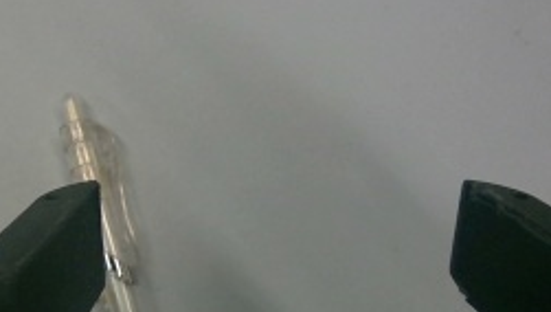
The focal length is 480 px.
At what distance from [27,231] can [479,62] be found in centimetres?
18.7

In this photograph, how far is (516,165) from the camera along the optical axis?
0.194 m

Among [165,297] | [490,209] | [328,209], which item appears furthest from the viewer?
[328,209]

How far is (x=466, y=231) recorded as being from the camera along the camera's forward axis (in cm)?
9.5

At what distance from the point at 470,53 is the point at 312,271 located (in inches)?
4.47

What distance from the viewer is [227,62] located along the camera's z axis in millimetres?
178

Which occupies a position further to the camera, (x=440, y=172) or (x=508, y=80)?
(x=508, y=80)

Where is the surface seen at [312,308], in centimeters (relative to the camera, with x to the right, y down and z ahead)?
(1.2, 5.1, 15.8)

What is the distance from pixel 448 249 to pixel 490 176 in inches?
1.38

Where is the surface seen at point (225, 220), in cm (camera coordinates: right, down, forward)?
(-1.7, 2.2, 16.0)

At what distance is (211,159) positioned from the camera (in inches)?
6.52

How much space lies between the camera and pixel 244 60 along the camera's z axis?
0.591ft

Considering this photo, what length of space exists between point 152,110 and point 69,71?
3.2cm

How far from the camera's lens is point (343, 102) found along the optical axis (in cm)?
18.5

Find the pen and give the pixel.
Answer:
[115, 280]

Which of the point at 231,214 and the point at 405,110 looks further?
the point at 405,110

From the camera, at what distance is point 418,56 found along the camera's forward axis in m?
0.199

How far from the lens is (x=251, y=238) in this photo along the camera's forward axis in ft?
0.526
